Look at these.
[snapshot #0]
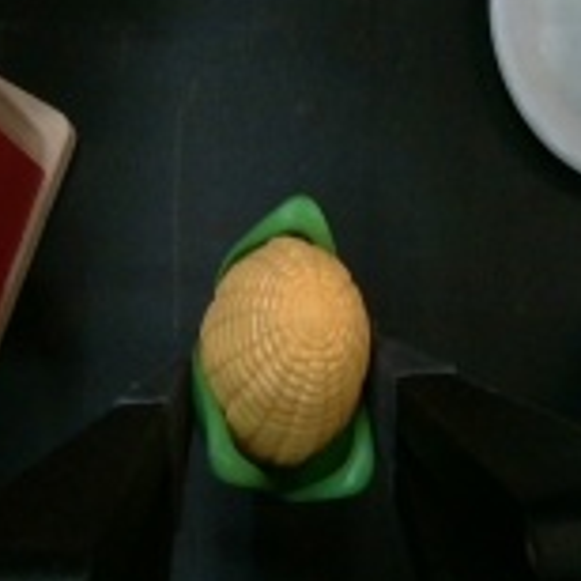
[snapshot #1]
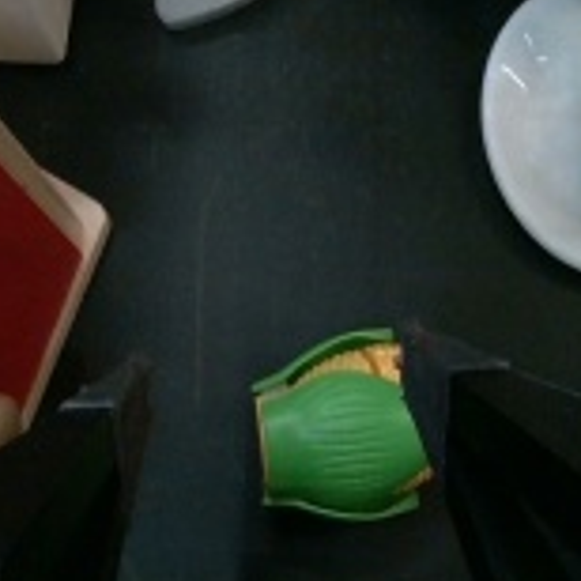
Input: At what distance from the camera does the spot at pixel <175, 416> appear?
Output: 0.220 meters
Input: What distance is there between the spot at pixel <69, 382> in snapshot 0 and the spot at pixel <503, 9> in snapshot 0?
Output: 0.175 meters
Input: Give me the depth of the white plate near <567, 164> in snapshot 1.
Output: 0.227 meters
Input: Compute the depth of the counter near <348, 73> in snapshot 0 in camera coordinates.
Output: 0.208 meters
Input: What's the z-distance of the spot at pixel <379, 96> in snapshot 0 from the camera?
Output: 0.207 meters
